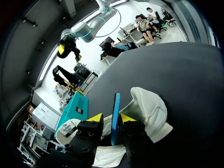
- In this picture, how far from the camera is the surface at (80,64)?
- I'd estimate 242 cm.
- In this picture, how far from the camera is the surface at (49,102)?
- I'd estimate 240 cm.
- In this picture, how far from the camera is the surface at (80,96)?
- I'd estimate 62 cm.
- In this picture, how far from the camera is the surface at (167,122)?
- I'd estimate 12 cm.
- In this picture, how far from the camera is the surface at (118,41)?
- I'd estimate 271 cm.
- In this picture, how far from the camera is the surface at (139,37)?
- I'd estimate 260 cm.
